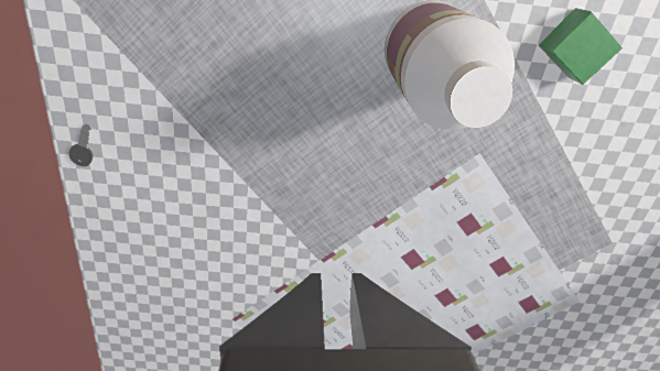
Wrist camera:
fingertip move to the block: 0.18 m to the right / 0.07 m up / 0.21 m forward
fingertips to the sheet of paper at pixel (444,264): 0.31 m
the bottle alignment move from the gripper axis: 0.06 m to the right / 0.07 m up
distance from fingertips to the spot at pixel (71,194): 0.34 m
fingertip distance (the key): 0.31 m
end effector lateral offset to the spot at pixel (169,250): 0.15 m to the left
